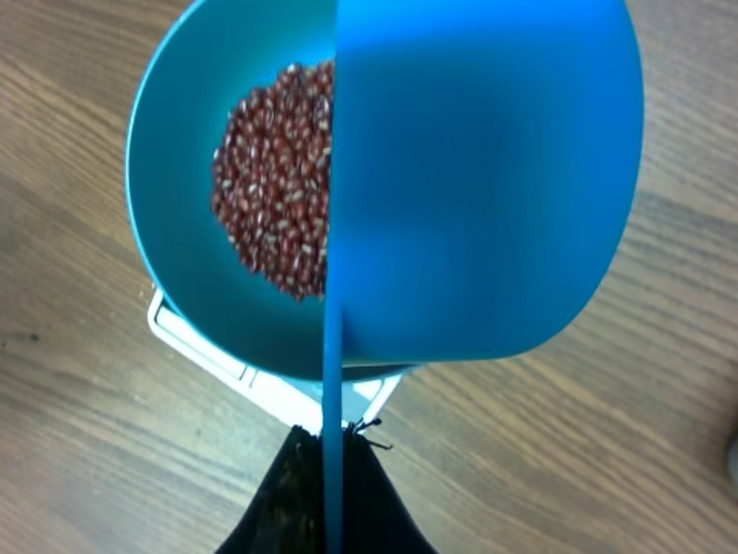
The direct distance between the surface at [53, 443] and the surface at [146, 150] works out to 26 centimeters.
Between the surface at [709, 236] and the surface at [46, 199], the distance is 40 centimeters.
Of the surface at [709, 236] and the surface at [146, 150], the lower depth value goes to the surface at [146, 150].
